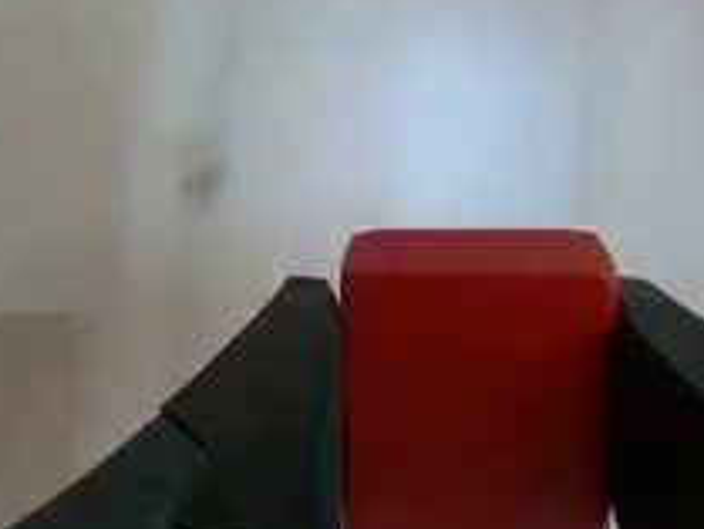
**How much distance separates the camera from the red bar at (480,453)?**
0.098 metres

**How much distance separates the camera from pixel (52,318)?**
0.189 metres

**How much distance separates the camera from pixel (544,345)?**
0.096 metres

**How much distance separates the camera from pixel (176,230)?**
0.193 metres

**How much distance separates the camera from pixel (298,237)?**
0.198 metres

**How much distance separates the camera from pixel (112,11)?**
0.188 metres

